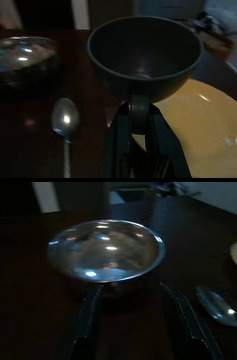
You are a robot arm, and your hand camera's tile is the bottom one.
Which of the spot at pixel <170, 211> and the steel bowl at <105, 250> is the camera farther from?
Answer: The spot at pixel <170, 211>.
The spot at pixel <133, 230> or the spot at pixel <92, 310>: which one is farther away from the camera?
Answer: The spot at pixel <133, 230>.
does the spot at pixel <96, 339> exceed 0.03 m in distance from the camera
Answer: Yep.
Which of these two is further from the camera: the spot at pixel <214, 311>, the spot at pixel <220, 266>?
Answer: The spot at pixel <220, 266>.
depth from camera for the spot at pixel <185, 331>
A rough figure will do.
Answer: 0.07 m.
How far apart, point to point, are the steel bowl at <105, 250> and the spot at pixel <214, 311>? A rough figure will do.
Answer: 0.19 m.
